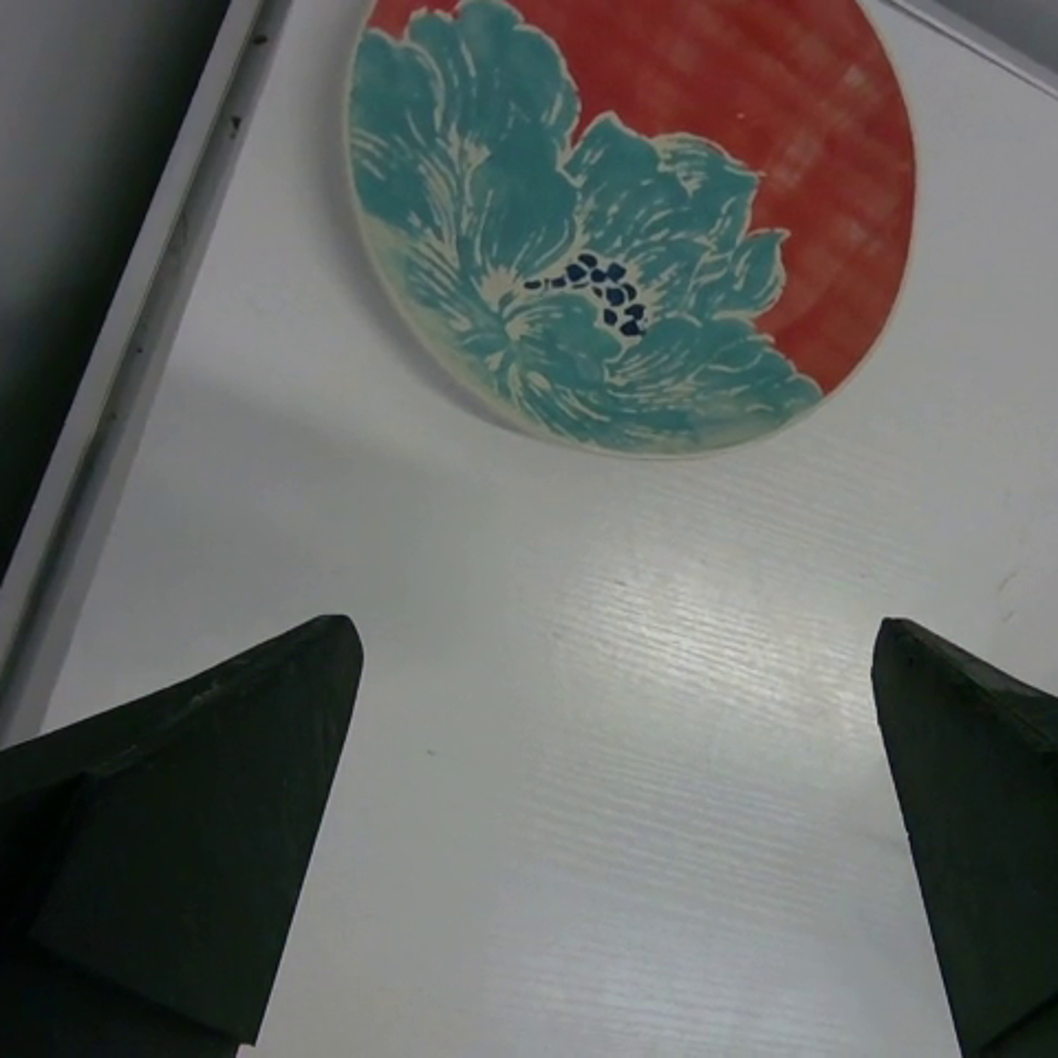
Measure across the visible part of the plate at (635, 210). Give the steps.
Real size: about 20.7 cm
Edges: (360, 228), (911, 228)
Size in pixels = 911 - 360 = 551 px
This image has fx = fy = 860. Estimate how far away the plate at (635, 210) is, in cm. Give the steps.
Depth = focal length * real size / size in pixels = 860 * 20.7 / 551 = 32.3 cm
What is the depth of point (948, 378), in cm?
37.1
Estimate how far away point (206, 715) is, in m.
0.099
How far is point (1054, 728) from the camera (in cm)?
9.3
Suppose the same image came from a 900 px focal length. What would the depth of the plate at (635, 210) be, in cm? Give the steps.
Depth = focal length * real size / size in pixels = 900 * 20.7 / 551 = 33.8 cm
